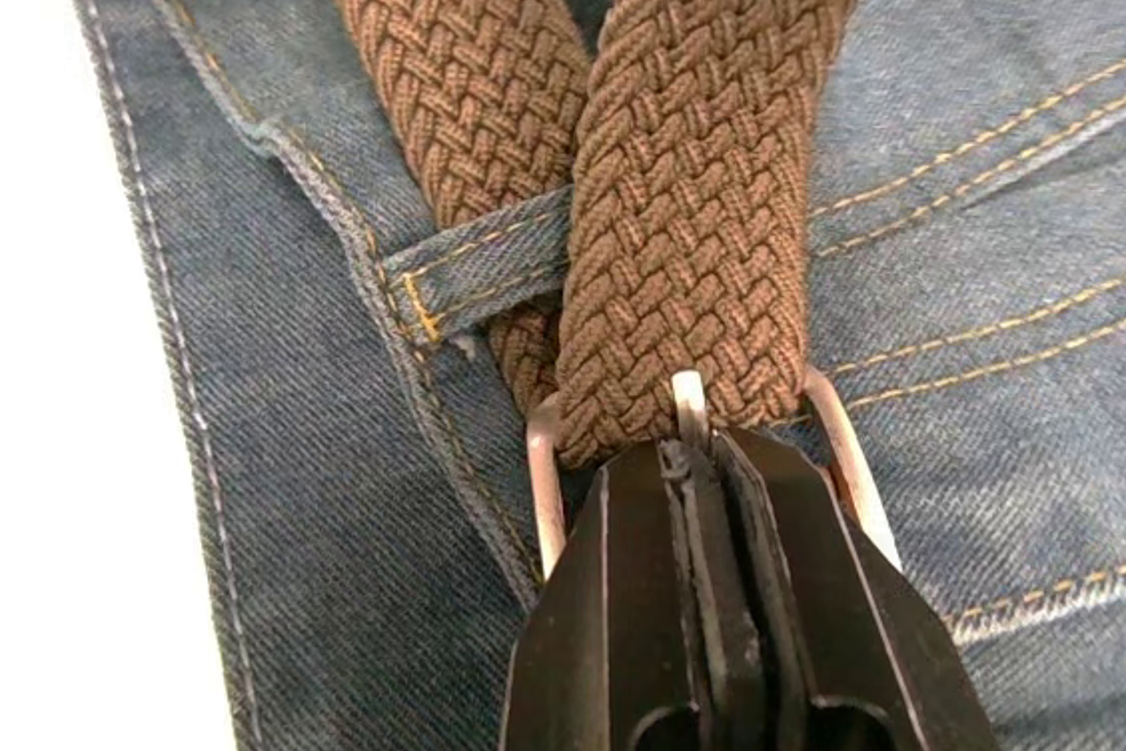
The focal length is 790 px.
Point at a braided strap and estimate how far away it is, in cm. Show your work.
Location: (715, 46)
Edge pixels: (575, 188), (805, 226)
Size in the image = √((805 − 575)² + (226 − 188)²) = 233 px
Actual size ≈ 3.0 cm
Distance from the camera = focal length × actual size / size in the image = 790 × 3.0 / 233 = 10.2 cm
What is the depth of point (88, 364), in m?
0.119
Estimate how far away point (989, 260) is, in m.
0.120
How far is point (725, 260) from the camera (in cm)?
9.6
